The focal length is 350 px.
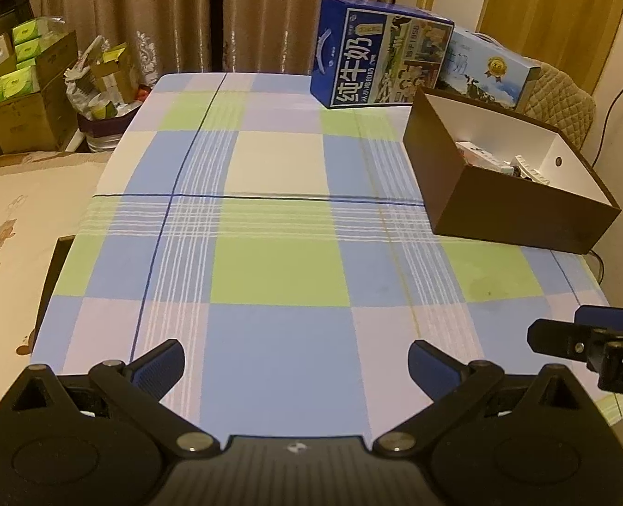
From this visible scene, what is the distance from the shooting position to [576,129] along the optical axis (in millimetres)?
800

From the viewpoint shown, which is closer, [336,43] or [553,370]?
[553,370]

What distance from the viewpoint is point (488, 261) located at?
0.44 metres

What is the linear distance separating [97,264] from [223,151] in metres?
0.27

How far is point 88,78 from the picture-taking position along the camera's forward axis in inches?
35.97

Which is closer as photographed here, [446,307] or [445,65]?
[446,307]

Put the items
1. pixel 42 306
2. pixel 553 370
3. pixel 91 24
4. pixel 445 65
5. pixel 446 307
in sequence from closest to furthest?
pixel 553 370, pixel 446 307, pixel 42 306, pixel 445 65, pixel 91 24

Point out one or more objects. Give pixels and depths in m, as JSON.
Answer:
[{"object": "checked tablecloth", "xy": [277, 262], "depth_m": 0.392}]

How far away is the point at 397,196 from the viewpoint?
49.9 centimetres

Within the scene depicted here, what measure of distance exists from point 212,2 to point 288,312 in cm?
158.3

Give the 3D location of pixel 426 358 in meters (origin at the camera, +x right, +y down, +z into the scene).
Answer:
(0.043, 0.039, 0.118)

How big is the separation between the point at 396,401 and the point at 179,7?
66.52 inches

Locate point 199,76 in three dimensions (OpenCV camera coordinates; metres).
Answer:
(-0.259, -0.418, 0.708)

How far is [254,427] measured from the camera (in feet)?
0.87

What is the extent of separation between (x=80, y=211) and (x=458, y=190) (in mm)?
867

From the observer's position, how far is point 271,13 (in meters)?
1.31

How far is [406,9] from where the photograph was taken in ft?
1.81

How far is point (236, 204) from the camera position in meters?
0.44
